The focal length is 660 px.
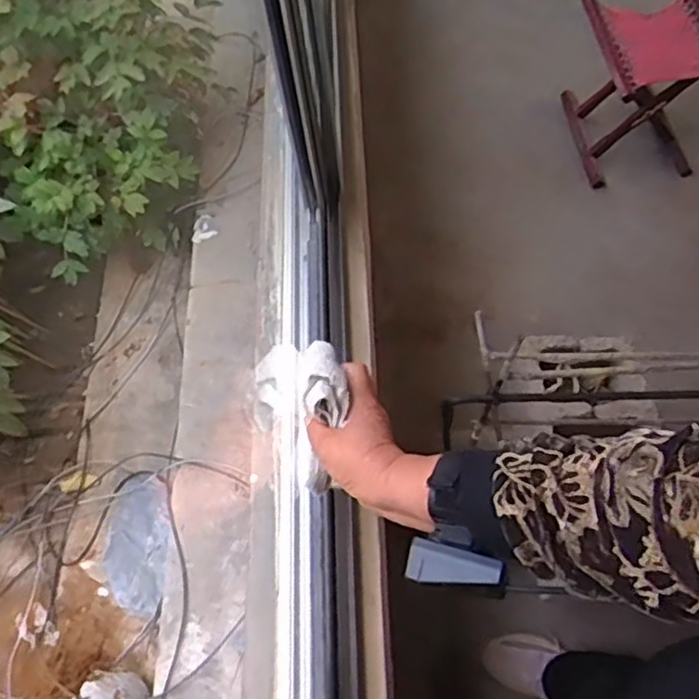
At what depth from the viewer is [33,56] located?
1.573 m

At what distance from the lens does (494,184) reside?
5.265ft

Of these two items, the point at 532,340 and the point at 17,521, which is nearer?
the point at 532,340

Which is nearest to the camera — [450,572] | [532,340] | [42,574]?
[450,572]

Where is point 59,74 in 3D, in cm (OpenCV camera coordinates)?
(-66.9, -63.5, 152.6)

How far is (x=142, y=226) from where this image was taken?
69.35 inches

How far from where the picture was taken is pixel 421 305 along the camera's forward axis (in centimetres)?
153.0

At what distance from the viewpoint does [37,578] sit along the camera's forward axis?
160.1 cm

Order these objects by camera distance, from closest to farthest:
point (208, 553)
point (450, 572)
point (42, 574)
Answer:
1. point (450, 572)
2. point (208, 553)
3. point (42, 574)

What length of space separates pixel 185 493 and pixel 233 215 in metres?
0.745

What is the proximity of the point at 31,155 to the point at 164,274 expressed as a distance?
452 millimetres

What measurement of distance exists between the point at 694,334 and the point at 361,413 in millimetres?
1127

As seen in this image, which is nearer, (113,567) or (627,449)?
(627,449)

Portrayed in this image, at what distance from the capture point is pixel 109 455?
1677mm

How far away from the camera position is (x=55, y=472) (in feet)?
5.470

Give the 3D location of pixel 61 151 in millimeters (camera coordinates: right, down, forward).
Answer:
(-667, -459, 1539)

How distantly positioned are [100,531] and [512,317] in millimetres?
1095

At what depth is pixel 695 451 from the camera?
0.363 meters

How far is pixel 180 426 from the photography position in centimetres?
154.2

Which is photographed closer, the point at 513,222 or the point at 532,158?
the point at 513,222

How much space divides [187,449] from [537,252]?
923 mm

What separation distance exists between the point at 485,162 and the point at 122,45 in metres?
0.936

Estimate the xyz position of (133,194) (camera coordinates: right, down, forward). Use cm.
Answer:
(-53.9, -38.7, 165.4)
